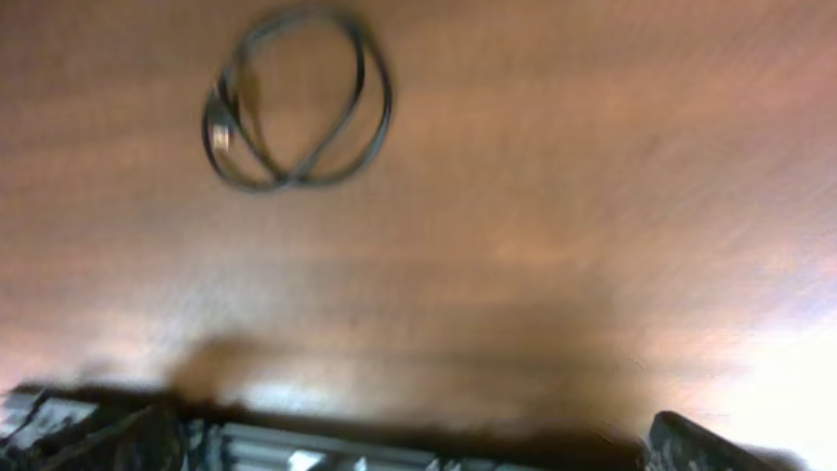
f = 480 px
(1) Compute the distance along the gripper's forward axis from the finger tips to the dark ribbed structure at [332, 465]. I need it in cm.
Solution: 21
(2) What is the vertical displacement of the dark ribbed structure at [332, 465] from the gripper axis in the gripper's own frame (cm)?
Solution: down: 25
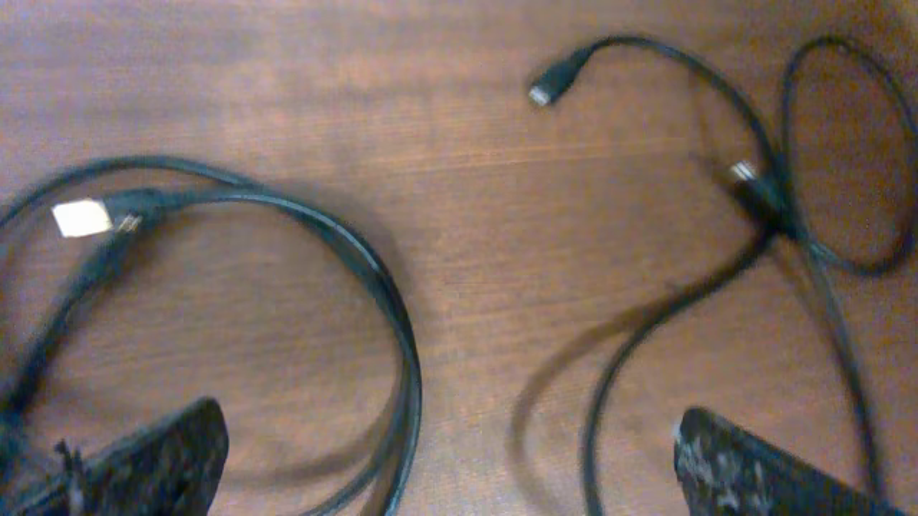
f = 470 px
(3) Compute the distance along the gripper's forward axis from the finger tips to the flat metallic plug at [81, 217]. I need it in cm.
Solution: 10
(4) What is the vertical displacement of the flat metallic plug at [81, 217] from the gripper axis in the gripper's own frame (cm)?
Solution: up: 1
